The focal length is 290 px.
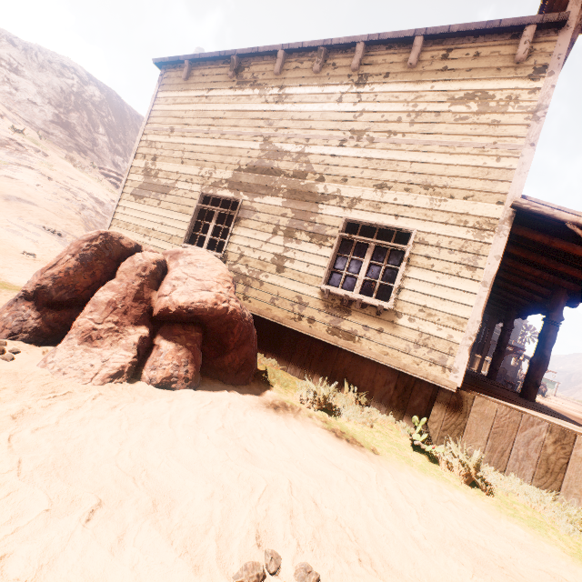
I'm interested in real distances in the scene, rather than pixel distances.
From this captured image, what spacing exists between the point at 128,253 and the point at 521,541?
18.4 ft

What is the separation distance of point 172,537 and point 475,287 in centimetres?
501

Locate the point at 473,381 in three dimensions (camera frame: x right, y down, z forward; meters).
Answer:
(4.01, 1.99, 6.40)

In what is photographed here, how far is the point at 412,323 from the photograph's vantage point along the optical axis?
5.04 m

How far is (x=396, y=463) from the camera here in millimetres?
3514

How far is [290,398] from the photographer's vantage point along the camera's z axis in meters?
4.57

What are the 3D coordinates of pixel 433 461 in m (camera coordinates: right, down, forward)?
(1.92, 2.30, 3.93)

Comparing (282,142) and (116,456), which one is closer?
(116,456)

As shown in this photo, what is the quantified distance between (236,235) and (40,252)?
8.93m

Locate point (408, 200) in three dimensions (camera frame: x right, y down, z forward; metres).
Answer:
(2.18, -1.68, 5.39)

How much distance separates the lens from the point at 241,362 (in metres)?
4.35

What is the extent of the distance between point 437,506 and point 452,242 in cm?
388

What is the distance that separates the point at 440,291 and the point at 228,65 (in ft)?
26.5

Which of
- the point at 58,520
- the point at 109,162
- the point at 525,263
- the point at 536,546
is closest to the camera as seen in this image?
the point at 58,520

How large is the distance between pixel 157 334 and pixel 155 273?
0.89 metres

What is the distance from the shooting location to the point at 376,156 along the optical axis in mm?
5789

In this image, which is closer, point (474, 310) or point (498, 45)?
point (474, 310)

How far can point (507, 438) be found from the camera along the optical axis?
4258 mm

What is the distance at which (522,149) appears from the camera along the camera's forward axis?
4.75m

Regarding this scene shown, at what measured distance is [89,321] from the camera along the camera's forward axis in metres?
3.44

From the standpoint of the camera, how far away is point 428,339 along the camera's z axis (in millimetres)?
4898

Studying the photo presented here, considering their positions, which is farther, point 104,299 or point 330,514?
point 104,299

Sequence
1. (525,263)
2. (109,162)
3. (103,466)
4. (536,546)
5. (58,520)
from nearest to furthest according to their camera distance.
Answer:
(58,520)
(103,466)
(536,546)
(525,263)
(109,162)
